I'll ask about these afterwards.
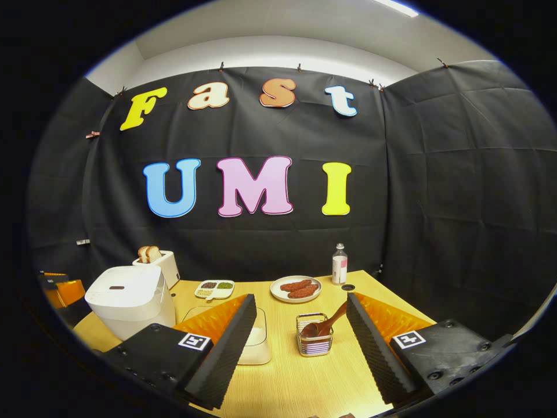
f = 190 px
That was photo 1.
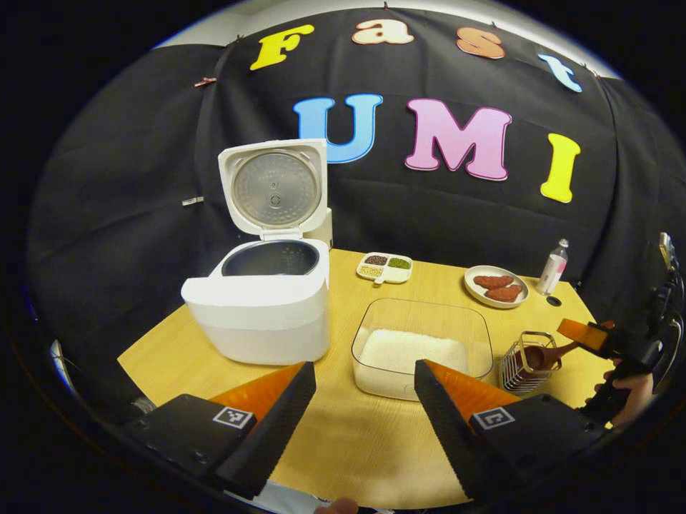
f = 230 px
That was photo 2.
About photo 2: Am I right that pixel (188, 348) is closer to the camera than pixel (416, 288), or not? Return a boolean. true
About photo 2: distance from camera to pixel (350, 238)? Roughly 85.8 centimeters.
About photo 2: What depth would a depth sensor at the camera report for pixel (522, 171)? The depth is 53.3 centimeters.
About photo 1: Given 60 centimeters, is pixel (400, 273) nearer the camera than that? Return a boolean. false
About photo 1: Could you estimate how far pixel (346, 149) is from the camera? Pixel (346, 149) sits about 96.7 centimeters away.
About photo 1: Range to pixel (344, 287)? Roughly 64.9 centimeters from the viewpoint.
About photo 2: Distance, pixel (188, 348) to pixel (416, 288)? Best guess: 60.2 centimeters.
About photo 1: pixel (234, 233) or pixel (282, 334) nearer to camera It looks like pixel (282, 334) is nearer.
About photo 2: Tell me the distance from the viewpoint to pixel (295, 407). I'd say 9.9 centimeters.
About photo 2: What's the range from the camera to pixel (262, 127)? 75.3 centimeters, roughly.
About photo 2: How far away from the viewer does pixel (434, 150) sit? Depth: 62.2 centimeters.
